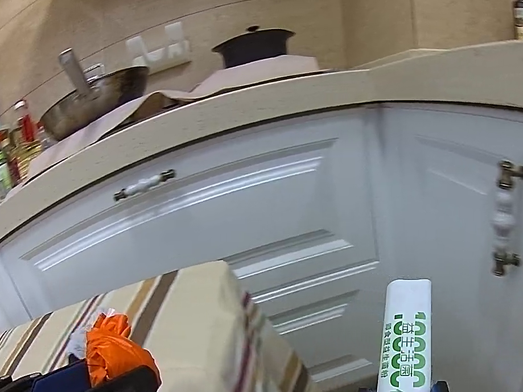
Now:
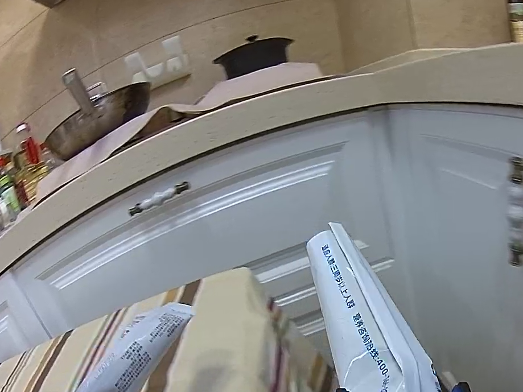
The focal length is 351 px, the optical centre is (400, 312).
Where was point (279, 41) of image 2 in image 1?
[280, 33]
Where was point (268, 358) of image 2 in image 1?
[235, 356]
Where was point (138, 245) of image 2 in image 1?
[122, 231]
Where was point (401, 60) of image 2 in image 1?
[401, 58]
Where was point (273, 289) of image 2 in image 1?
[252, 284]
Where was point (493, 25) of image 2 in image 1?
[497, 29]
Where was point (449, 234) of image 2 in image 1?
[435, 239]
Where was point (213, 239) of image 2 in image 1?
[196, 230]
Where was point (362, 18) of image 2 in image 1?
[366, 15]
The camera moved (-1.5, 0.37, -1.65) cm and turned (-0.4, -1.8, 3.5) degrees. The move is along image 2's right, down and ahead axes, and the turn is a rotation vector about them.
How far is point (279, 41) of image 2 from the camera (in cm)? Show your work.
In image 1: (280, 33)
Lens distortion: too large to triangulate
Depth by eye ≈ 58.6 cm
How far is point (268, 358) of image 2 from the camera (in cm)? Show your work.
In image 1: (235, 356)
Lens distortion: too large to triangulate
Depth by eye ≈ 31.0 cm
